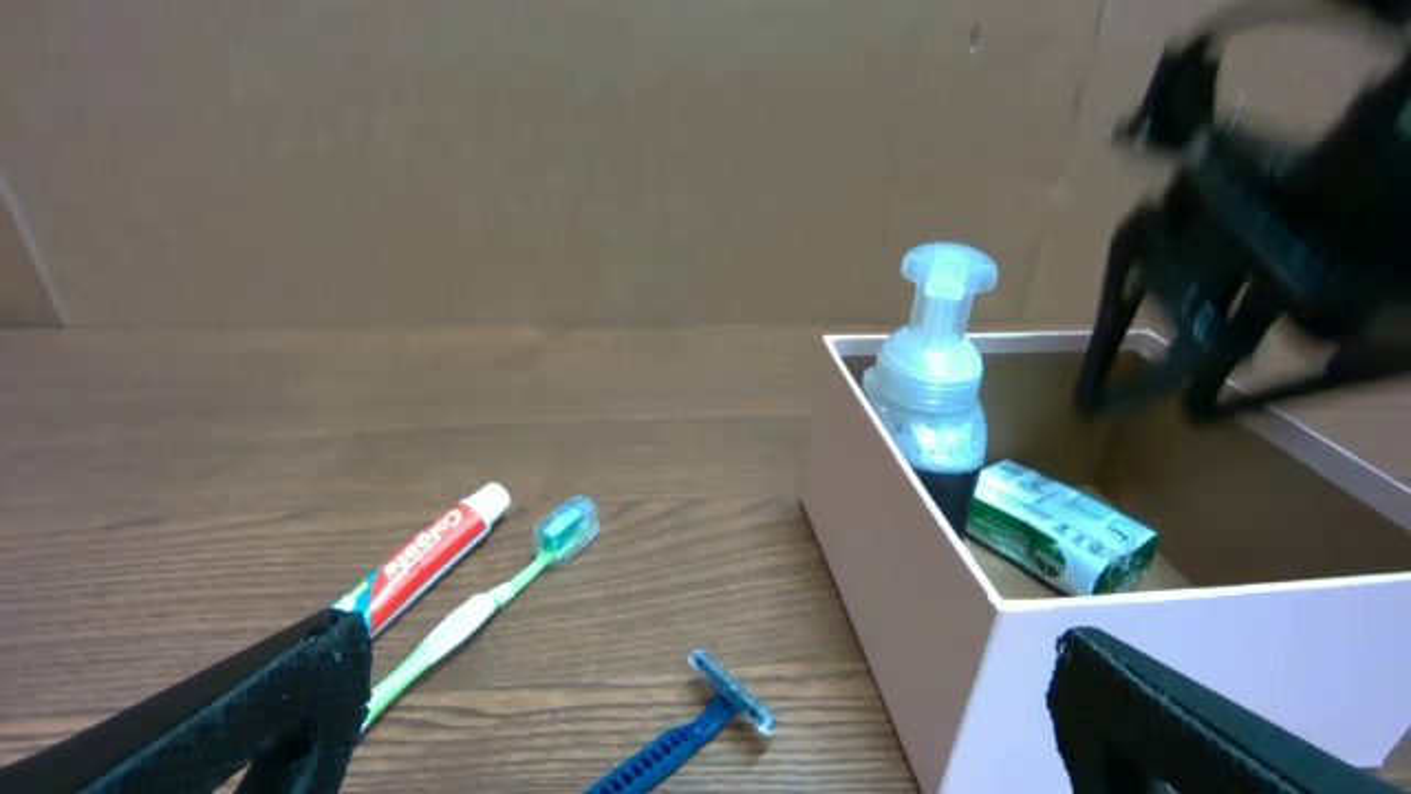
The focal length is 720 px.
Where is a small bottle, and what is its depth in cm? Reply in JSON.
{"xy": [922, 378], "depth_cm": 27.8}
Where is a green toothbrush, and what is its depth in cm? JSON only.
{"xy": [565, 532], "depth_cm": 35.1}
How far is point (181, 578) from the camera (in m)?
0.335
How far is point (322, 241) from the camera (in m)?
0.556
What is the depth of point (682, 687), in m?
0.295
